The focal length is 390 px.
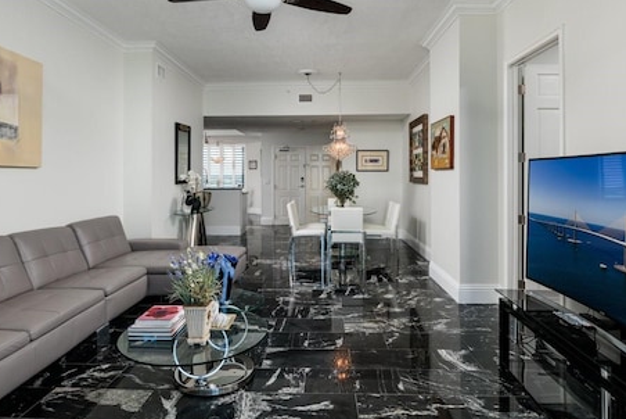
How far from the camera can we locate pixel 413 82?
6.31 m

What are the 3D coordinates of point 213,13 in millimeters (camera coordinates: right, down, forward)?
(-991, -1970, 3768)

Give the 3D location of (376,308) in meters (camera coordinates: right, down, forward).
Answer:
(0.59, 0.92, 3.76)

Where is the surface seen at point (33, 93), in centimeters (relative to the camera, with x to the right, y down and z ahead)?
(-236, -99, 323)

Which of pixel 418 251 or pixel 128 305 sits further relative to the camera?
pixel 418 251

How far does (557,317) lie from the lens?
6.91ft

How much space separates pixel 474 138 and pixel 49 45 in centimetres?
404

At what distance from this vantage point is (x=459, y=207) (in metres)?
3.81

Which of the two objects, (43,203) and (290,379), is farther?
(43,203)

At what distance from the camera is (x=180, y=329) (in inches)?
89.8

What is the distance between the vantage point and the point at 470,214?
378 cm

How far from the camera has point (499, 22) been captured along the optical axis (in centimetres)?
359

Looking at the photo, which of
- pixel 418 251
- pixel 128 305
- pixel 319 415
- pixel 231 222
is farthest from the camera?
pixel 231 222

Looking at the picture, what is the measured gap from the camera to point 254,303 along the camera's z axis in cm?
269

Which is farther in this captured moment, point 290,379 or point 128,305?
point 128,305

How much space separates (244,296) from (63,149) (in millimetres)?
2402

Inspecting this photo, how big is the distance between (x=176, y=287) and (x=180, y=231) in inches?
150

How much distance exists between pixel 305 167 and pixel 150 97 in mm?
5458

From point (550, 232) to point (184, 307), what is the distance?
2.13 metres

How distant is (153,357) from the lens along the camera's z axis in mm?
1996

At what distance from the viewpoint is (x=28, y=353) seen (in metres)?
2.19

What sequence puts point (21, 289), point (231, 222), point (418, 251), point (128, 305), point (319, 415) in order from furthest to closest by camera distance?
1. point (231, 222)
2. point (418, 251)
3. point (128, 305)
4. point (21, 289)
5. point (319, 415)

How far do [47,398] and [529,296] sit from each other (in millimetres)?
2889
